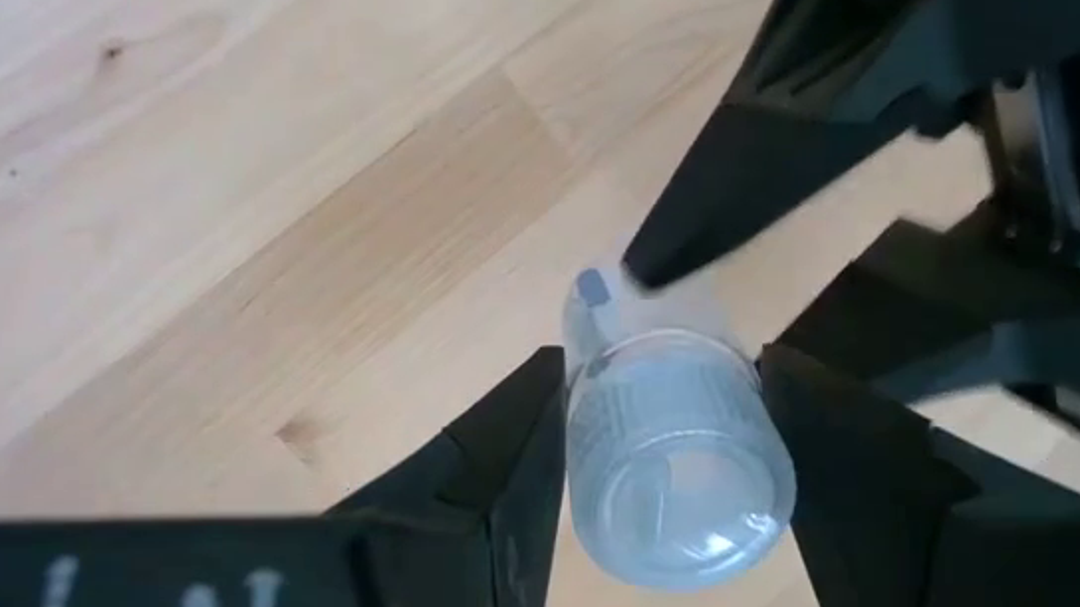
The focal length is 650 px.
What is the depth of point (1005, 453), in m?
0.290
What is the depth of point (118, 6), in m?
0.178
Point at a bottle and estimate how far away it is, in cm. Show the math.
Pixel: (679, 465)
Edges: (568, 430), (772, 426)
Size in the image = √((772 - 568)² + (430 - 426)²) = 204 px
Actual size ≈ 2.8 cm
Depth = focal length · actual size / size in the image = 650 · 2.8 / 204 = 8.9 cm
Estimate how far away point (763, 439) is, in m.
0.085
